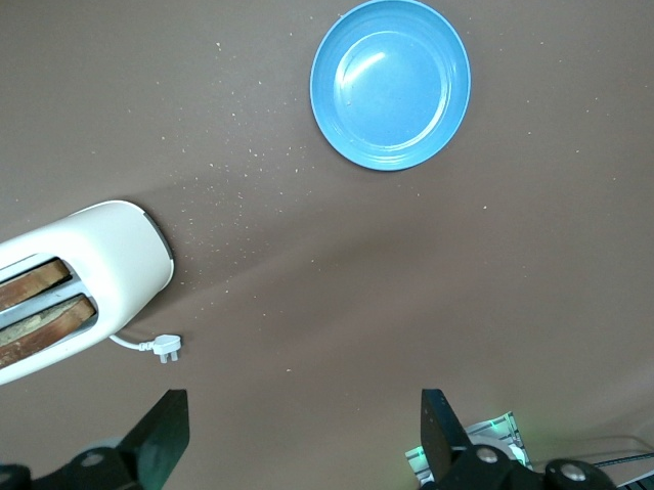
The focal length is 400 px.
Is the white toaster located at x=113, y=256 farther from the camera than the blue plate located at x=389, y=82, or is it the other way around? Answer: The blue plate
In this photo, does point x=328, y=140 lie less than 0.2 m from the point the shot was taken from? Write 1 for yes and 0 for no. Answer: 0
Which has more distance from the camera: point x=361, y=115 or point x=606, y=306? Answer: Point x=606, y=306
